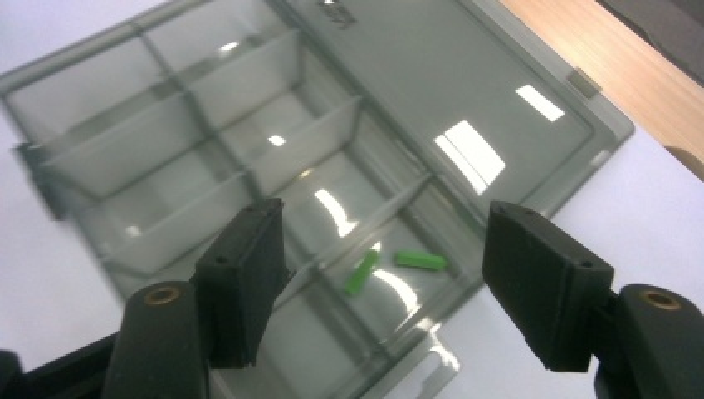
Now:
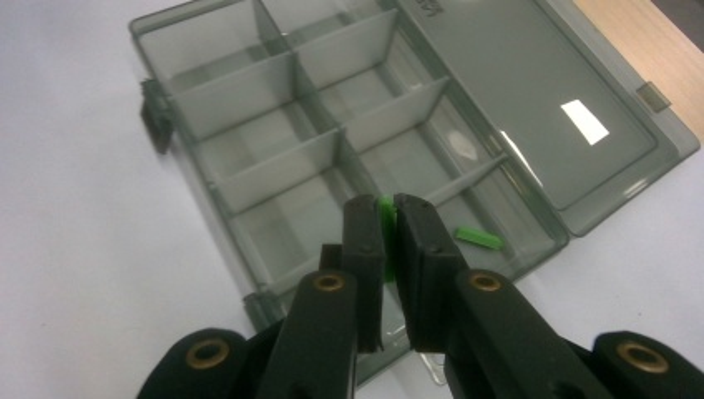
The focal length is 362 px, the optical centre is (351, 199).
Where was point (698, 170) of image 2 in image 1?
[636, 152]
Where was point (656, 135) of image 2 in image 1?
[592, 122]
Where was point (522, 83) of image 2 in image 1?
[450, 86]
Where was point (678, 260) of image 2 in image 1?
[628, 249]
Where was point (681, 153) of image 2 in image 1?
[618, 137]
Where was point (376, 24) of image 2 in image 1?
[278, 47]
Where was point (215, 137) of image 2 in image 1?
[122, 191]
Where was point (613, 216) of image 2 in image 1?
[559, 213]
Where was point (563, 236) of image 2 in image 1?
hidden
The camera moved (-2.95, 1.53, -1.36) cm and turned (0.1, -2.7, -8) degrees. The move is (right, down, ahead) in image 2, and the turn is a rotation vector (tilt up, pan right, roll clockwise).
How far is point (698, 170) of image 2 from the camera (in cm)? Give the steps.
Same point in image 1: (636, 152)
Lens distortion: small
Without the rotation = (636, 152) rotated by (-0.1, 2.7, 8) degrees = (669, 194)
Disparity in x = 669 - 698 = -29 px
Pixels from centre = 669 - 351 = 318 px
Depth = (focal length × move right - pixels from centre × move ahead) / disparity = (362 × (-2.95) - 318 × (-1.36)) / (-29) = (-1067.9 - (-432.48)) / (-29) = -635.42 / (-29) = 21.9 cm
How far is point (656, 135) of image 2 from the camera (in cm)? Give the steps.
Same point in image 1: (592, 122)
Lens distortion: small
Without the rotation = (592, 122) rotated by (-0.1, 2.7, 8) degrees = (626, 157)
Disparity in x = 626 - 656 = -30 px
Pixels from centre = 626 - 351 = 275 px
Depth = (focal length × move right - pixels from centre × move ahead) / disparity = (362 × (-2.95) - 275 × (-1.36)) / (-30) = (-1067.9 - (-374)) / (-30) = -693.9 / (-30) = 23.1 cm
